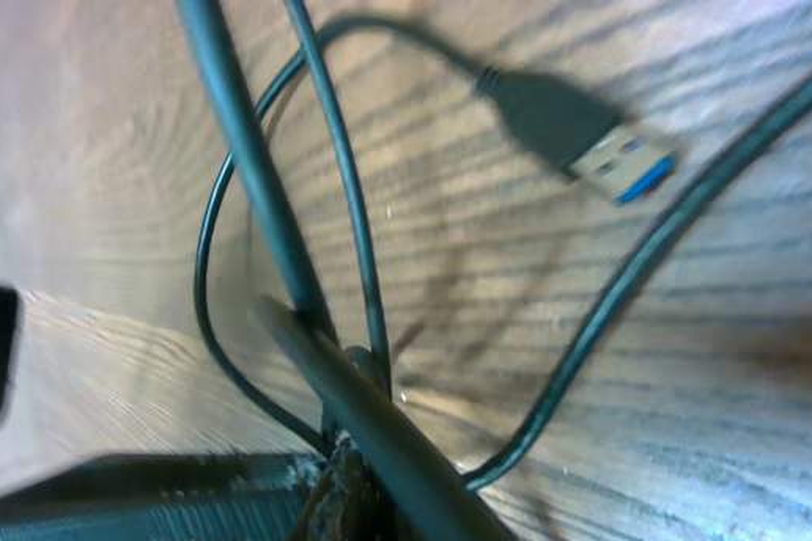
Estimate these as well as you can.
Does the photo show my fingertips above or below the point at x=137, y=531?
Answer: Above.
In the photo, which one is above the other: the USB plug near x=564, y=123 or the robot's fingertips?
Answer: The USB plug near x=564, y=123.
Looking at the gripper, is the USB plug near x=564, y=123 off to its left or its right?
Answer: Right.
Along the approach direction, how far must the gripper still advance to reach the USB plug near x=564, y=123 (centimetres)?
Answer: 4.6 centimetres.
